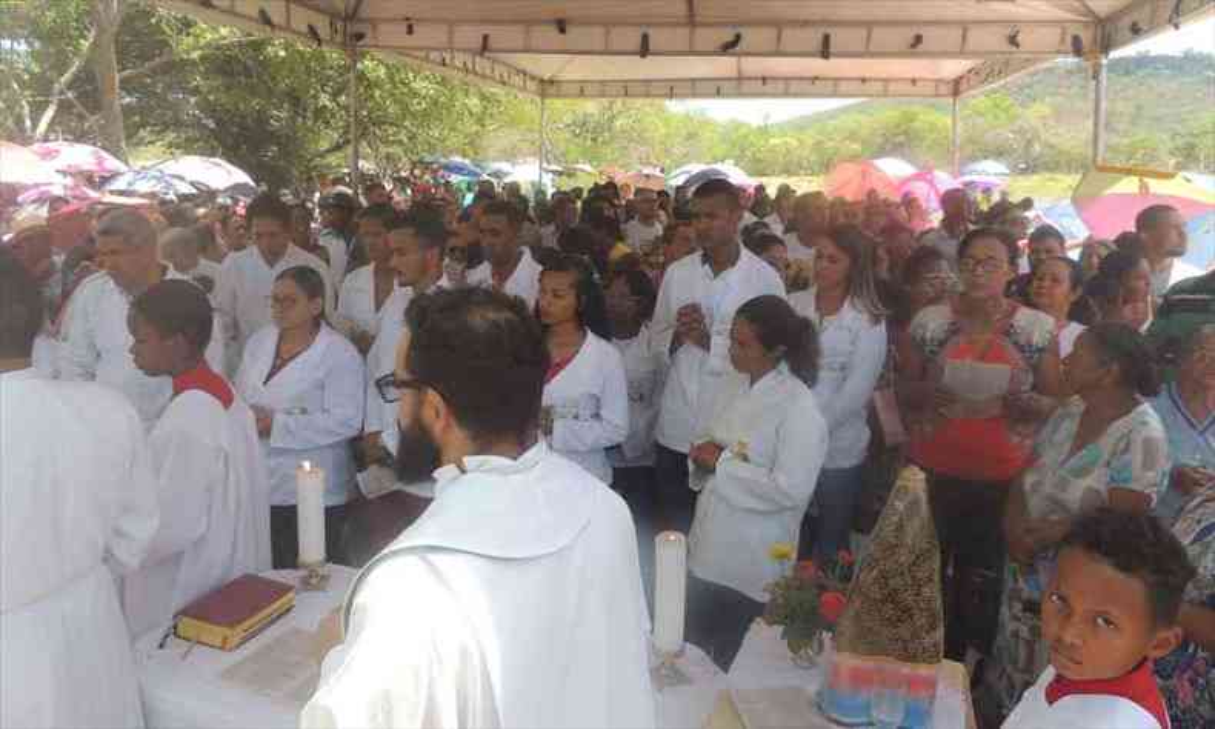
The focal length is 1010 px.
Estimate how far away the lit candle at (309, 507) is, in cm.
252.3
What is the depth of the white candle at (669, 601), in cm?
211.9
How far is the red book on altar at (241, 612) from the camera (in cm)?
237.5
